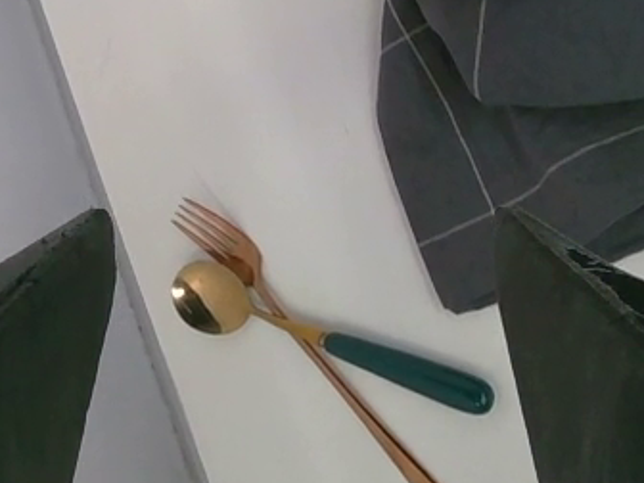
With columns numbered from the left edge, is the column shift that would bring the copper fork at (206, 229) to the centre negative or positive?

positive

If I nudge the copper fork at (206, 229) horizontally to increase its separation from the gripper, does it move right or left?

left

